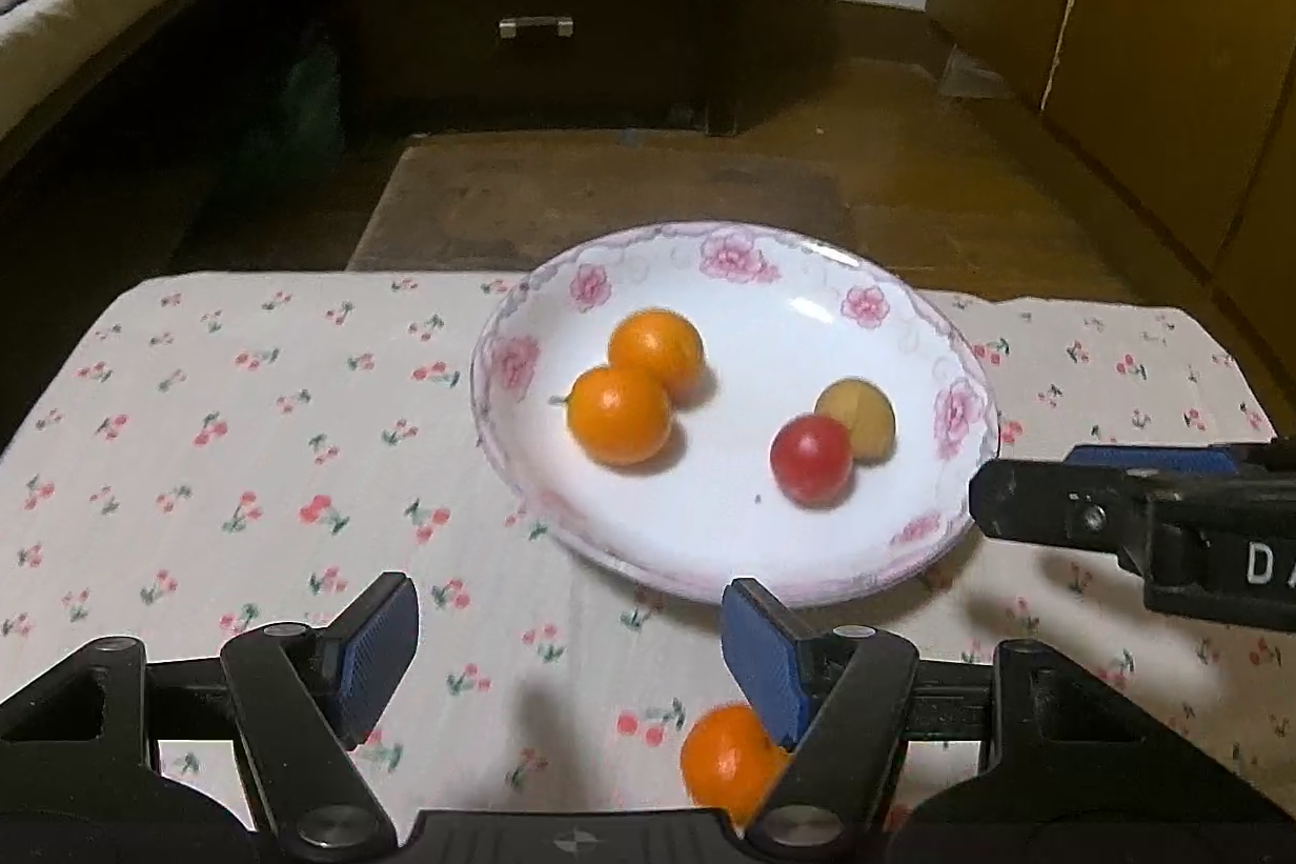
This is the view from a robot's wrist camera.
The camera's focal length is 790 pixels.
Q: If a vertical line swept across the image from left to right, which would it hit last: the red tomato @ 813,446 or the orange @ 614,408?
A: the red tomato
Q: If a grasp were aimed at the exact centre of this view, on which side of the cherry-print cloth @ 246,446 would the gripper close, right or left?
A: right
